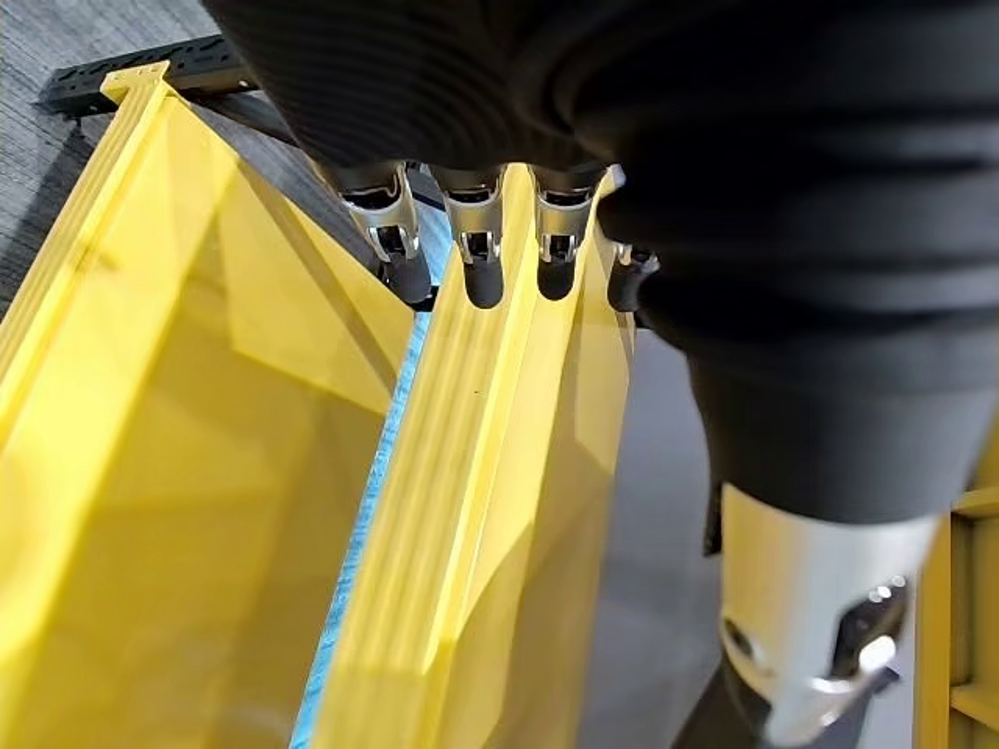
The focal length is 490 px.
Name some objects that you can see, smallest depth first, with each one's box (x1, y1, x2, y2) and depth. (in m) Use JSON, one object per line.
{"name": "yellow plastic bin", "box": [312, 167, 634, 749], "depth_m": 0.181}
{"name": "yellow plastic bin", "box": [0, 64, 412, 749], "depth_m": 0.439}

